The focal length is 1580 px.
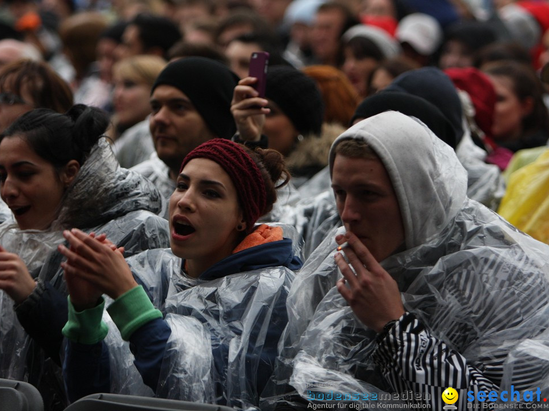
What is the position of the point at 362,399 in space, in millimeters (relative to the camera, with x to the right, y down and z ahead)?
(277, 613, 4994)

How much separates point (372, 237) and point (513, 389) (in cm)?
78

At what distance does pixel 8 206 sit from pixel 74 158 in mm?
439

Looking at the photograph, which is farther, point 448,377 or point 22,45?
point 22,45

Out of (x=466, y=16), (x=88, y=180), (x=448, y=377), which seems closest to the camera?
(x=448, y=377)

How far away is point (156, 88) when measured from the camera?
8.66m

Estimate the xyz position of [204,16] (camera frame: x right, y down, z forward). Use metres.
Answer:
(-0.77, -2.07, 17.32)

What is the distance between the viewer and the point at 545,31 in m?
17.0

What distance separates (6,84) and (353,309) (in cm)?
434

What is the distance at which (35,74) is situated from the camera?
8.84 meters

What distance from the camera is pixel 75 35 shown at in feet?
54.5

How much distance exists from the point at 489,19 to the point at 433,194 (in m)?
11.9

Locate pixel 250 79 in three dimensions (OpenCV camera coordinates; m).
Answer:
(-0.11, -0.60, 7.48)

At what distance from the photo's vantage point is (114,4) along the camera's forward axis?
23144mm

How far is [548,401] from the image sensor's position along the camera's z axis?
15.8ft

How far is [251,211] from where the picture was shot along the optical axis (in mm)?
6019

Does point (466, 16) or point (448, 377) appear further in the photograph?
point (466, 16)

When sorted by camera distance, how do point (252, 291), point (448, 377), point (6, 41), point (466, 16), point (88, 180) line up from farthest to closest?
point (466, 16), point (6, 41), point (88, 180), point (252, 291), point (448, 377)

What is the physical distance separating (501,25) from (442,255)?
11291mm

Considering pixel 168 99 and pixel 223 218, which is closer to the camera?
pixel 223 218

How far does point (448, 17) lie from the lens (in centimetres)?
1714

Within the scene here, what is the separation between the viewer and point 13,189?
6.68 meters

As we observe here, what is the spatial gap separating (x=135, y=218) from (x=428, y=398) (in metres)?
2.39
